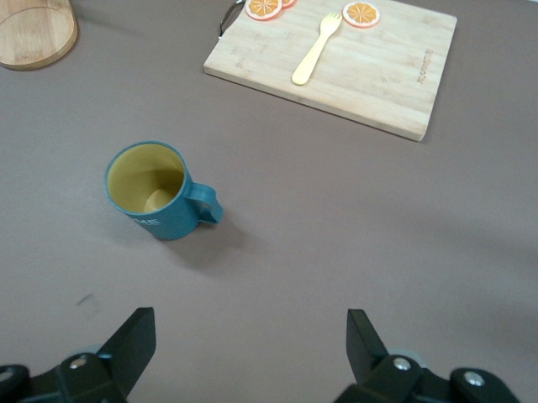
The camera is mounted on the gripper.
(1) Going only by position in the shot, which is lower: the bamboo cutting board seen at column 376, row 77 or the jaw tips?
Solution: The jaw tips.
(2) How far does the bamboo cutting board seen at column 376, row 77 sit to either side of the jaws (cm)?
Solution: Right by 16.0 centimetres.
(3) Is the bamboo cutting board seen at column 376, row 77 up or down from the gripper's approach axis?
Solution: Up.
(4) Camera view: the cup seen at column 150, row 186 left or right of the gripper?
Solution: Left.
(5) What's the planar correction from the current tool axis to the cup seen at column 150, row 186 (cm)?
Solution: Left by 13.5 centimetres, up by 6.4 centimetres.
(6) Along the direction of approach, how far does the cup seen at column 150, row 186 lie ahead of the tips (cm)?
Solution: About 23.0 centimetres.
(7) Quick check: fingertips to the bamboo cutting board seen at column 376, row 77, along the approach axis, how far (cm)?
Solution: About 32.1 centimetres.
